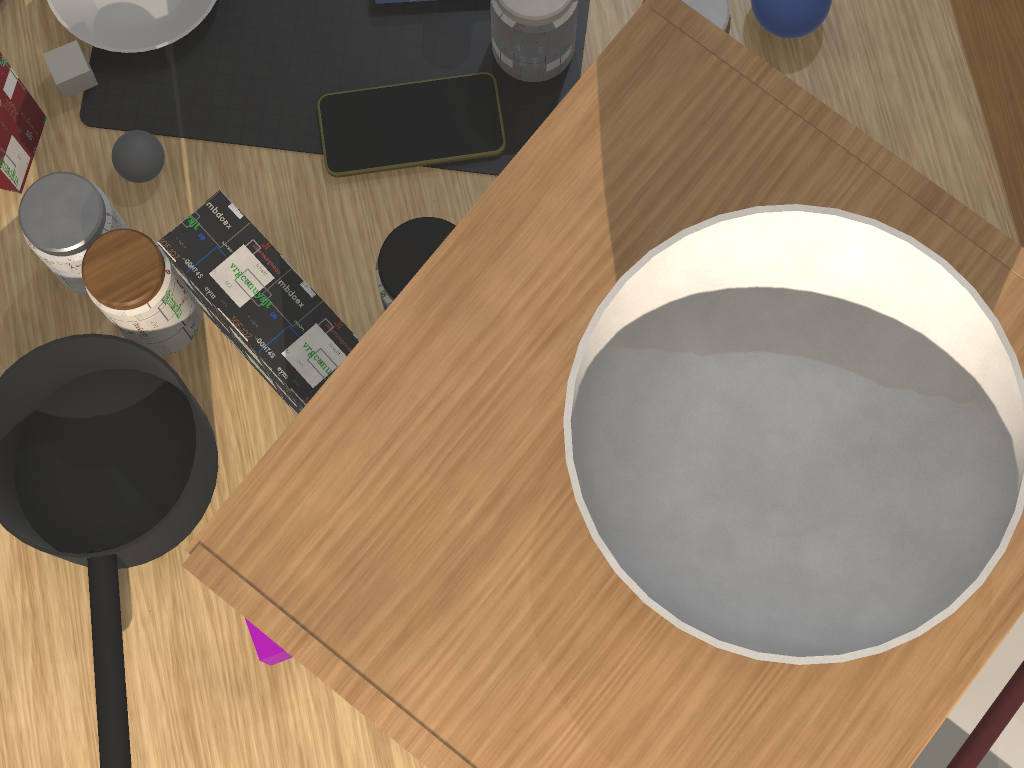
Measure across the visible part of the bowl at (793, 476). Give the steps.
True size ≈ 18.9 cm
Edges: (793, 204), (793, 663)
Size in the image = 663 − 204 = 459 px
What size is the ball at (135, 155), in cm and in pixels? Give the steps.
True size ≈ 4.2 cm
Edges: (114, 144), (161, 168)
Size in the image = √((161 − 114)² + (168 − 144)²) = 53 px
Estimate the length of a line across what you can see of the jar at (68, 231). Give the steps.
True size ≈ 6.9 cm
Edges: (40, 258), (106, 197)
Size in the image = √((106 − 40)² + (258 − 197)²) = 90 px
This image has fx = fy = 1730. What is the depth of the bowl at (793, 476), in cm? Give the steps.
Distance from the camera = focal length × true size ÷ size in the image = 1730 × 18.9 ÷ 459 = 71.2 cm
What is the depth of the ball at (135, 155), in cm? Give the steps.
Distance from the camera = focal length × true size ÷ size in the image = 1730 × 4.2 ÷ 53 = 137.1 cm
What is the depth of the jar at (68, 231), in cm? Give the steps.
Distance from the camera = focal length × true size ÷ size in the image = 1730 × 6.9 ÷ 90 = 132.6 cm
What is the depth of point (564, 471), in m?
0.748
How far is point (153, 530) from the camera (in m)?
1.275
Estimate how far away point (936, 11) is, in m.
1.466
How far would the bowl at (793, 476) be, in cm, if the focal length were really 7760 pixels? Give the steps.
Distance from the camera = focal length × true size ÷ size in the image = 7760 × 18.9 ÷ 459 = 319.5 cm
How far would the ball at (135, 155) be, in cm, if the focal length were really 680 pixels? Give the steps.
Distance from the camera = focal length × true size ÷ size in the image = 680 × 4.2 ÷ 53 = 53.9 cm
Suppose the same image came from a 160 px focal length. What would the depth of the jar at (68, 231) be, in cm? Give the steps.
Distance from the camera = focal length × true size ÷ size in the image = 160 × 6.9 ÷ 90 = 12.3 cm
